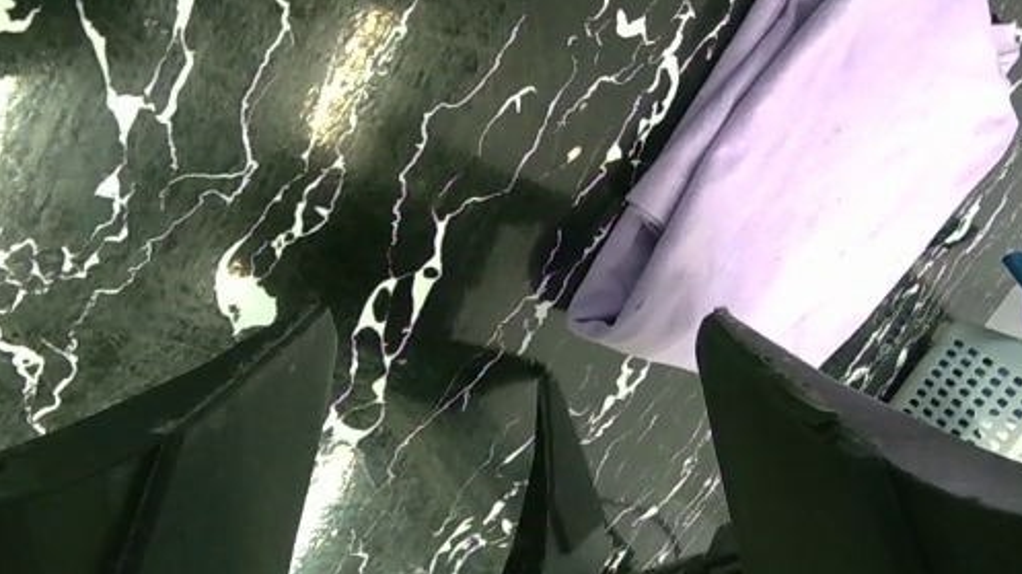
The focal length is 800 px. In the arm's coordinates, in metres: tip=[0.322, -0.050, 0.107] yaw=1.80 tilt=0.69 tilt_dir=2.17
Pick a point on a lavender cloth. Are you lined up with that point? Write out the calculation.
Lavender cloth: at (854, 112)
Going straight down, the gripper lands at: (293, 118)
Gap right in the picture ~ 0.233 m
Gap up in the picture ~ -0.059 m
Picture right, in the arm's axes = (cos(yaw), sin(yaw)) = (cos(1.80), sin(1.80)) = (-0.227, 0.974)
Picture up, in the arm's axes = (-sin(yaw), cos(yaw)) = (-0.974, -0.227)
Move = gap right * picture right + gap up * picture up = 0.233 * (-0.227, 0.974) + (-0.059) * (-0.974, -0.227) = (0.005, 0.240) m
New position = tip + move = (0.322, -0.050) + (0.005, 0.240) = (0.327, 0.190) m
Distance to move = sqrt(0.005**2 + 0.240**2) = 0.240 m
Lined up (within 0.02 m)? 0.240 >= 0.02, so no
